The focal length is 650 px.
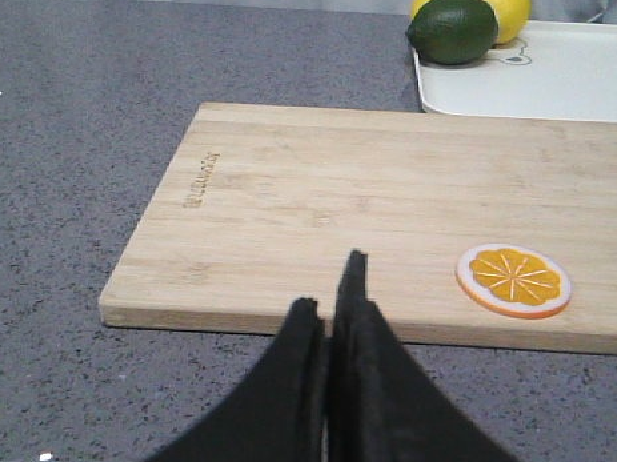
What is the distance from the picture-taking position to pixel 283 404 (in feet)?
0.273

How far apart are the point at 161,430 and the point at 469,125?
0.324m

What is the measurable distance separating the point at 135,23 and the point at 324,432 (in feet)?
2.302

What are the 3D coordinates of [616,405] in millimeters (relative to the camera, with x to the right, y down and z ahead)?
(139, 79, 296)

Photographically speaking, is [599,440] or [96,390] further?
[96,390]

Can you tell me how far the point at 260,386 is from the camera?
0.088 meters

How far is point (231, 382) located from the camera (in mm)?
306

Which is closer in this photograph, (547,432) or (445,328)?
(547,432)

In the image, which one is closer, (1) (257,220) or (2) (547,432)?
(2) (547,432)

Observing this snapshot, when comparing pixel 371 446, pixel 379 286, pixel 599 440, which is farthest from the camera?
pixel 379 286

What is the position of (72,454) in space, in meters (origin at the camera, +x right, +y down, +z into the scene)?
(-0.095, 0.090, 0.275)

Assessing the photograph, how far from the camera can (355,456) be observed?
88 millimetres

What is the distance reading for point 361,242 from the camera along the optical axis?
0.369m

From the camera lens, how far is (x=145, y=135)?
1.668 ft

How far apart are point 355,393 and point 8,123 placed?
0.502m

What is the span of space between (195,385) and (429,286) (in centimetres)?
12.6

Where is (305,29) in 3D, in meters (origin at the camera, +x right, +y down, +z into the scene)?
(-0.003, -0.228, 0.731)

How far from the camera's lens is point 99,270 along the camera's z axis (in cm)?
37.2

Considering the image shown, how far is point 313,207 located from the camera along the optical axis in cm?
39.8

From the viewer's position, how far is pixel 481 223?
386 mm

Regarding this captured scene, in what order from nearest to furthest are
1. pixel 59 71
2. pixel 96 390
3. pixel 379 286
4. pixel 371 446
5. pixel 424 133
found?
pixel 371 446, pixel 96 390, pixel 379 286, pixel 424 133, pixel 59 71

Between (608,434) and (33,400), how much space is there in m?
0.250

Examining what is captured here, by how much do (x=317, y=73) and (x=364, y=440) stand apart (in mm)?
568
